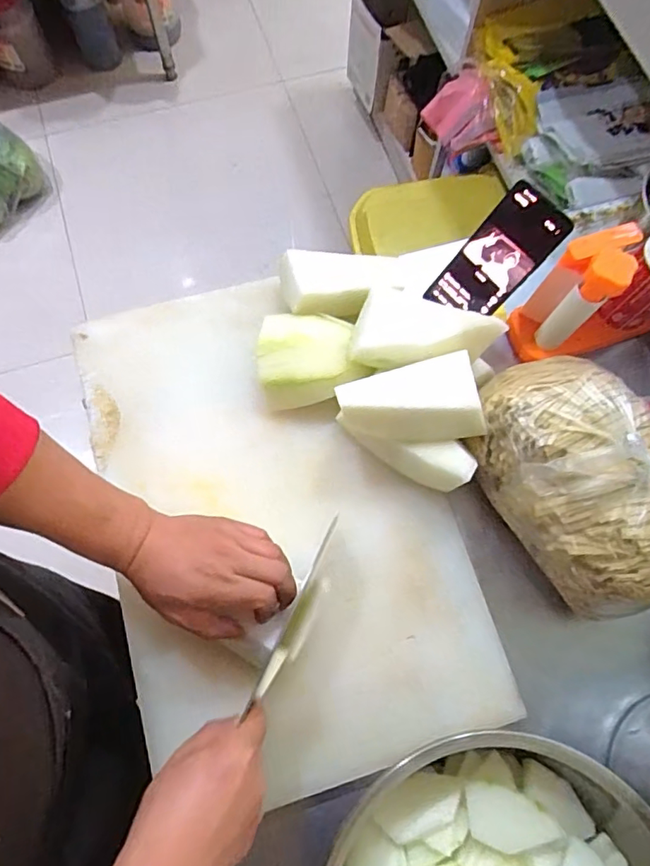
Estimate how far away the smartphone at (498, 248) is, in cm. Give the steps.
Opposite edges: (548, 199), (455, 308)
Physical size across the line of sight: about 15.4 cm
Apparent size = sqrt((548 - 455)^2 + (308 - 199)^2) = 143 px
Focal length: about 540 px
Depth = focal length * physical size / apparent size = 540 * 15.4 / 143 = 58.2 cm
